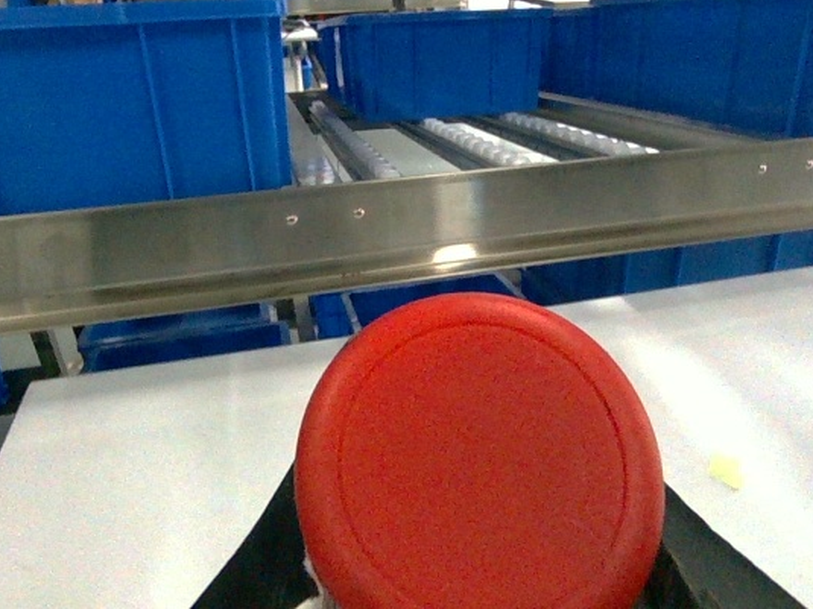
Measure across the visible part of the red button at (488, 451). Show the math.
Actual span ≈ 3.9 cm
Edges: (297, 451), (658, 451)
Span in the image = 658 - 297 = 361 px
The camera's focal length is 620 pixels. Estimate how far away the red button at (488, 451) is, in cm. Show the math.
Distance from the camera = focal length × actual span / span in the image = 620 × 3.9 / 361 = 6.7 cm
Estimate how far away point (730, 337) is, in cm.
62.4
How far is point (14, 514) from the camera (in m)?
0.443
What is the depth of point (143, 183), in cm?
49.7
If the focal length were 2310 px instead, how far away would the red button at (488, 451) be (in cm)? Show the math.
Distance from the camera = focal length × actual span / span in the image = 2310 × 3.9 / 361 = 25.0 cm
